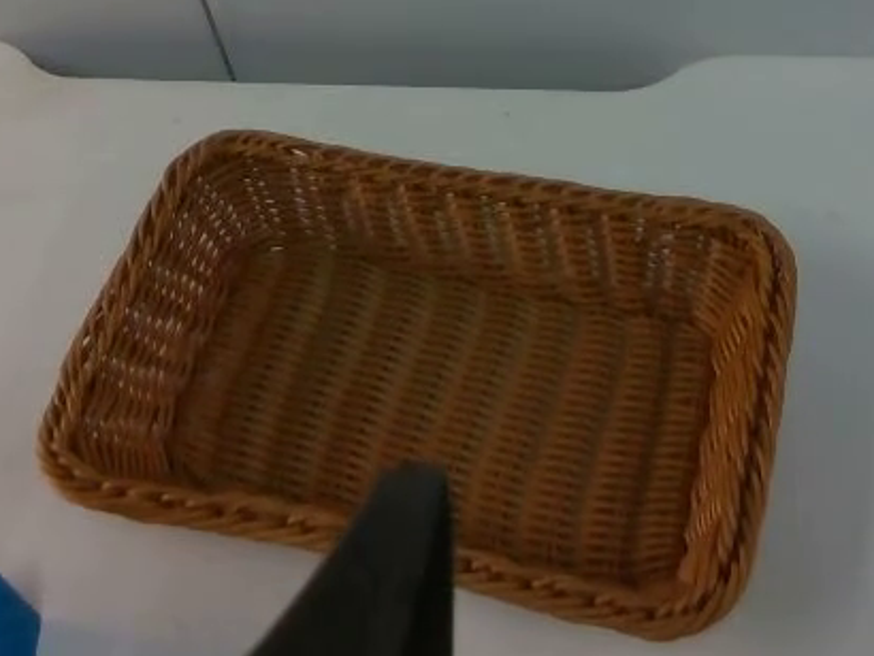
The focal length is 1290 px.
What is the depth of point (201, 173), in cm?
62.9
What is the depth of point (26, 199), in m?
0.718
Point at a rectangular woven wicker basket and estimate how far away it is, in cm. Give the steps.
Position in the image: (318, 316)
Opposite edges: (104, 286), (773, 441)
Size in the image = sqrt((773 - 104)^2 + (441 - 286)^2) = 687 px
Physical size: about 30.2 cm
Distance from the camera = focal length * physical size / size in the image = 1290 * 30.2 / 687 = 56.7 cm
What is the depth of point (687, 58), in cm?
73.8
